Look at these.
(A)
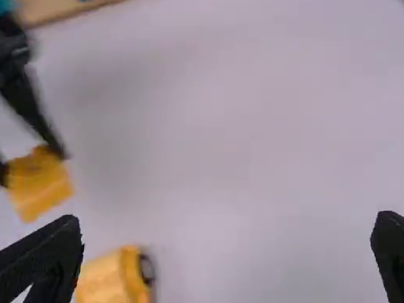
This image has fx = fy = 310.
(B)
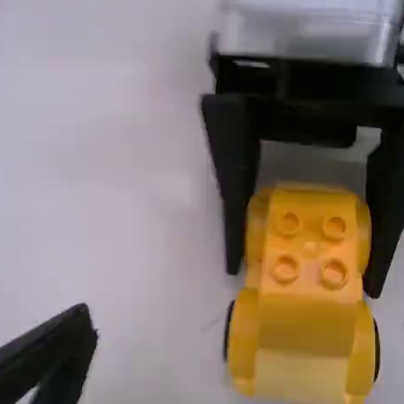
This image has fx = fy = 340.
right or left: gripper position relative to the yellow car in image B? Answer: left
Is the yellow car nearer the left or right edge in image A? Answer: left
